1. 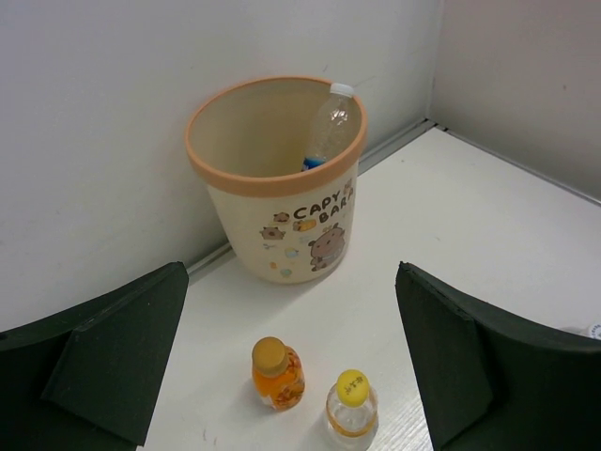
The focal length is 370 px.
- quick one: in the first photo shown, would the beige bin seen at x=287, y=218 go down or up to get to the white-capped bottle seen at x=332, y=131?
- up
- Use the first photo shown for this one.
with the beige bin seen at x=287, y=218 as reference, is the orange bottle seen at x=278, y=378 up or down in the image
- down
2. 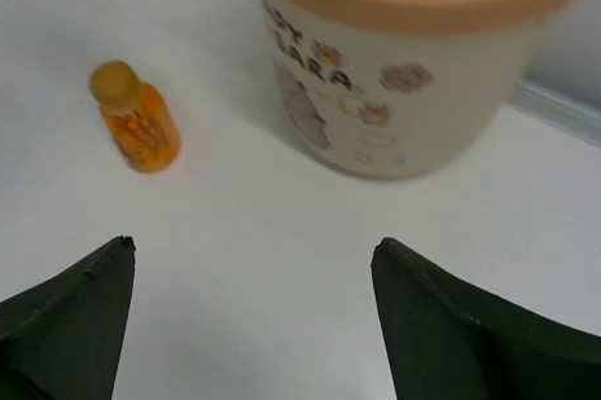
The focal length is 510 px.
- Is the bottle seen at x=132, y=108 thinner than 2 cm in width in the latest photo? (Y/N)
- N
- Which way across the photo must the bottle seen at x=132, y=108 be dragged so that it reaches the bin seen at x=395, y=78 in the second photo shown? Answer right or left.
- right
